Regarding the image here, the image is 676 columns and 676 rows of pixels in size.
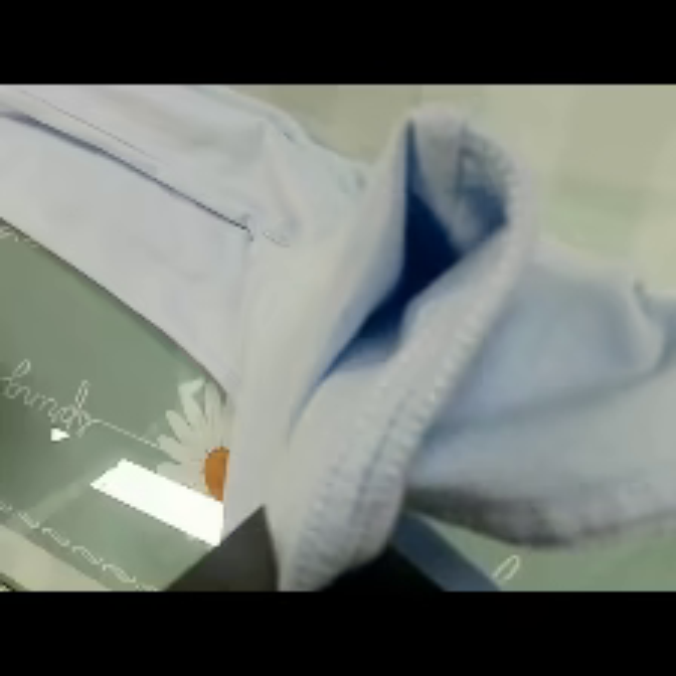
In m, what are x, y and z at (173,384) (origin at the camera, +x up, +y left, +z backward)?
(-0.006, 0.079, -0.459)

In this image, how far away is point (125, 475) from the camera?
50.1cm

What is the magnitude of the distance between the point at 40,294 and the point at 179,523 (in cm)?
19.6

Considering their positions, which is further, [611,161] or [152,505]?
[152,505]

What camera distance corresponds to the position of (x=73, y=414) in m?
0.516

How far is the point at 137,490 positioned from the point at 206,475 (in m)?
0.069

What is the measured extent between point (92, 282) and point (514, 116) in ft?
0.962

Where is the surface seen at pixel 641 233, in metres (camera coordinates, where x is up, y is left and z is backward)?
(0.062, -0.151, -0.301)

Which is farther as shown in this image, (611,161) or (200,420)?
(200,420)

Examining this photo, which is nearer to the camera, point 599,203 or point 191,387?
point 599,203

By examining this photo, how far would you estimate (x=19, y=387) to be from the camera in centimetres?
54.0

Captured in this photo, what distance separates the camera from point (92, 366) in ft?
1.626

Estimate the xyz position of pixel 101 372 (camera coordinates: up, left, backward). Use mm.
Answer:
(2, 137, -492)

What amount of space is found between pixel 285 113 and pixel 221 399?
175 millimetres

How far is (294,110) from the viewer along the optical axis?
37.5 centimetres

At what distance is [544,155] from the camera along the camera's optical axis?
1.027 feet

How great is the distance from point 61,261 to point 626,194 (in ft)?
1.178

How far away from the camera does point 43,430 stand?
0.536 m

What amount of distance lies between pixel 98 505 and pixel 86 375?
0.100m

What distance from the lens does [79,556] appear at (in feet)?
1.792

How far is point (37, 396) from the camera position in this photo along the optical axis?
0.532 m
